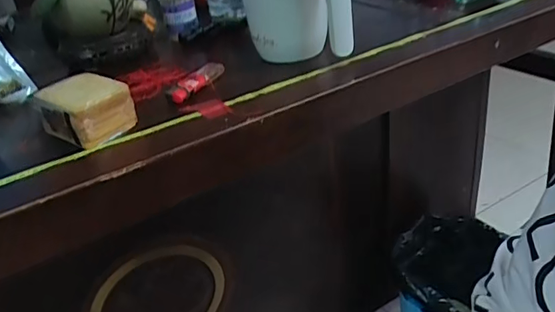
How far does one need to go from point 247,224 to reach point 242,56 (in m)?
0.244

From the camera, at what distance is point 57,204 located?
1.150 ft

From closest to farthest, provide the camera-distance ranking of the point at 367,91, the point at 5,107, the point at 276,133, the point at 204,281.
the point at 276,133 → the point at 367,91 → the point at 5,107 → the point at 204,281

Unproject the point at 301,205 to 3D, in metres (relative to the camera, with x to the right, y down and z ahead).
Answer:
(0.037, 0.074, 0.723)

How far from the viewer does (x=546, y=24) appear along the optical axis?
578mm

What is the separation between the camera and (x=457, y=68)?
513 mm

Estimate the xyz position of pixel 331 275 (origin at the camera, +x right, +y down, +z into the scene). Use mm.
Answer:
(94, 210, 842)

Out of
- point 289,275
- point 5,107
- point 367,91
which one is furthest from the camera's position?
point 289,275

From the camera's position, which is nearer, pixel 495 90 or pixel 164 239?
pixel 164 239

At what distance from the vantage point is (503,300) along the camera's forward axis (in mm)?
335

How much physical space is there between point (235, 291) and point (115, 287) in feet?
0.716

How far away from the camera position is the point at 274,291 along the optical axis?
0.805 meters

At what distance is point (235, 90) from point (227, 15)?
207mm

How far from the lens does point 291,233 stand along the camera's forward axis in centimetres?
75.1

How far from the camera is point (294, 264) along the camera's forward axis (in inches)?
31.27

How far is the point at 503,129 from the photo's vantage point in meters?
1.200

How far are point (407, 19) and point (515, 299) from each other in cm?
39.5

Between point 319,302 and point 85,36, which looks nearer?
point 85,36

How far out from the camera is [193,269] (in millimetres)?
671

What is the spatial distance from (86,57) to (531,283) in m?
0.500

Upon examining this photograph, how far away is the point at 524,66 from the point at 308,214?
38.1cm

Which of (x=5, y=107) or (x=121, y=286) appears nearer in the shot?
(x=5, y=107)

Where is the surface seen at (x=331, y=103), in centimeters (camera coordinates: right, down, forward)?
(5.1, -4.9, 44.8)
